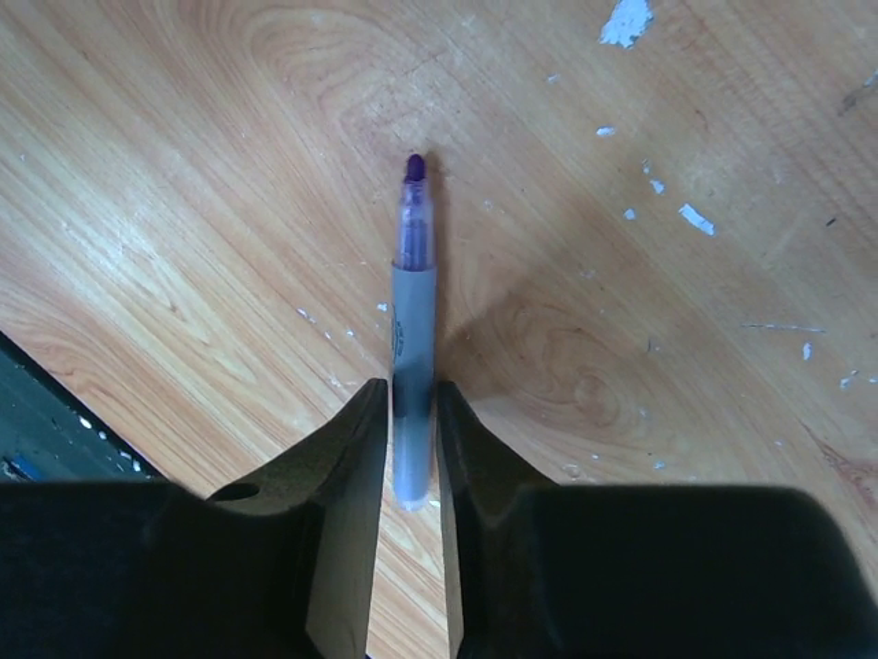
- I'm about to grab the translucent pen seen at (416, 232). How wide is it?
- 1.1 cm
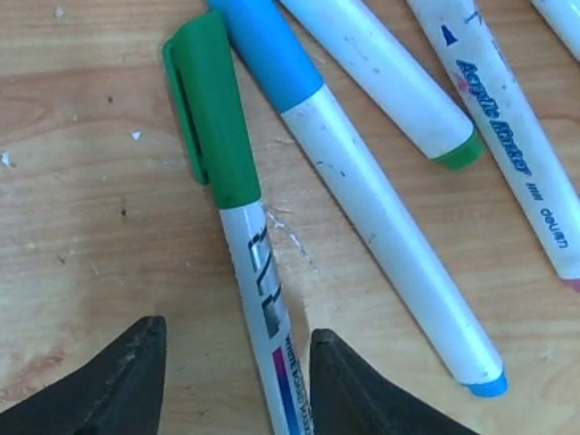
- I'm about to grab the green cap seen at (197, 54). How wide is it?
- 1.4 cm
